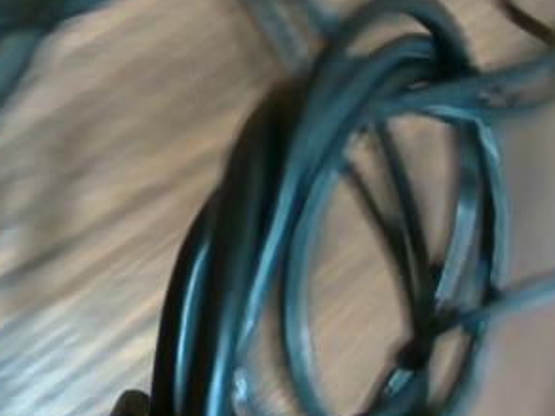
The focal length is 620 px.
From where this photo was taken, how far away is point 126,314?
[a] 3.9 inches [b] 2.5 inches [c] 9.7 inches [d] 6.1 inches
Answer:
[d] 6.1 inches
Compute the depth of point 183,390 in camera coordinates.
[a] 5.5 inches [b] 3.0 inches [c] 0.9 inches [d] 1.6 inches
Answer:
[b] 3.0 inches
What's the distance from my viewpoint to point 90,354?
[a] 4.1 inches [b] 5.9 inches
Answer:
[b] 5.9 inches
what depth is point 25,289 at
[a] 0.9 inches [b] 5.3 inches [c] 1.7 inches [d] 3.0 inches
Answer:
[b] 5.3 inches
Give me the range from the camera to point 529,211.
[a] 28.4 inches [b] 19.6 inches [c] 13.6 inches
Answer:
[c] 13.6 inches
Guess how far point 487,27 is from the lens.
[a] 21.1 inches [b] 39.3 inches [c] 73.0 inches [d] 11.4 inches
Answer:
[d] 11.4 inches
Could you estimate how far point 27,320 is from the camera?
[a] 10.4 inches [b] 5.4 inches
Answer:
[b] 5.4 inches
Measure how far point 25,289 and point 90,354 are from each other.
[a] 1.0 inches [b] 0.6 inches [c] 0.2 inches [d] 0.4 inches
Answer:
[a] 1.0 inches
